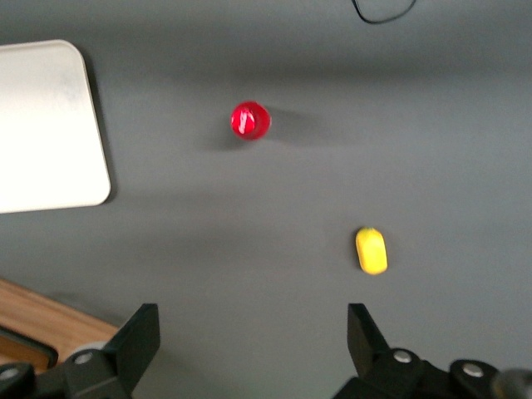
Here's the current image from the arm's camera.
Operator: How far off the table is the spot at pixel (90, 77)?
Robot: Its height is 0.0 inches.
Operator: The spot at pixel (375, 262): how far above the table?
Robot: It's 1.6 inches up.
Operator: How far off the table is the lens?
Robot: The camera is at 21.3 inches.
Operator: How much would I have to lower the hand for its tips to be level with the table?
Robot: I'd estimate 15.9 inches.
